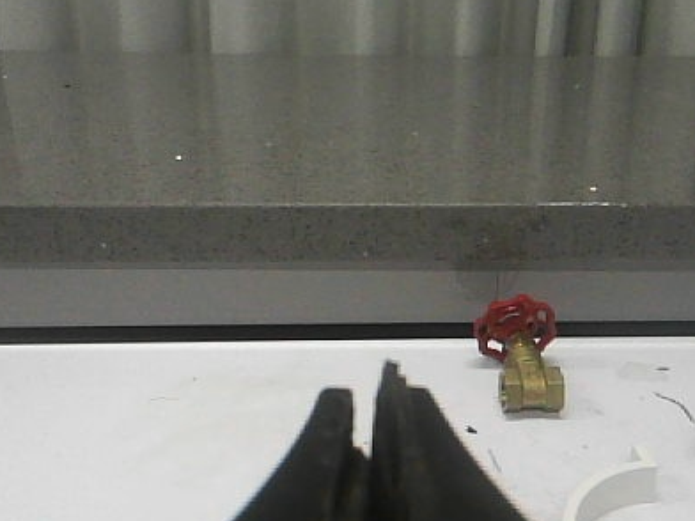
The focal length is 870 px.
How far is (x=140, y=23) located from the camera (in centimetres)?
113.6

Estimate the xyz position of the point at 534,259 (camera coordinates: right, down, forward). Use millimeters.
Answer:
(124, -1, 574)

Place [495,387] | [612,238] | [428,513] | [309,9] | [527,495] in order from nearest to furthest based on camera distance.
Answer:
1. [428,513]
2. [527,495]
3. [495,387]
4. [612,238]
5. [309,9]

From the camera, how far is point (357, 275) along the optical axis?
0.579 meters

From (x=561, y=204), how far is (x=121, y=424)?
30.0cm

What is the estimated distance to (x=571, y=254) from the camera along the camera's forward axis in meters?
0.571

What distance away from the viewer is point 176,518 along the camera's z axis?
0.415m

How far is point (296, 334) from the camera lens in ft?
1.958

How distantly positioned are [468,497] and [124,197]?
0.511 metres

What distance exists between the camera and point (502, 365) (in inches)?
21.60

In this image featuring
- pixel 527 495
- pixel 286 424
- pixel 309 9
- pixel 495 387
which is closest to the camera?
pixel 527 495

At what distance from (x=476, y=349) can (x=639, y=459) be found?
0.521ft

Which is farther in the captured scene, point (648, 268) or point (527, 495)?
point (648, 268)

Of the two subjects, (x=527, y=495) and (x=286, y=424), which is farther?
(x=286, y=424)

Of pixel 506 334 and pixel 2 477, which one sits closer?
pixel 2 477

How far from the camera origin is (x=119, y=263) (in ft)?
1.883

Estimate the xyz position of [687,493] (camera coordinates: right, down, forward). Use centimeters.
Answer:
(16.8, 11.5, 42.9)

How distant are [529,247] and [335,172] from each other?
0.496 feet

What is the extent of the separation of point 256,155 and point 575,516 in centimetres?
38.0

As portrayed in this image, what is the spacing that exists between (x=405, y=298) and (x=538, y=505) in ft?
0.647

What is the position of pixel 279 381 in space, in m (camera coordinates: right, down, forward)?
(-0.042, 0.074, 0.536)

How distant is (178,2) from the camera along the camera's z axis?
1161mm

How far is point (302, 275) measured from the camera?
1.900 ft
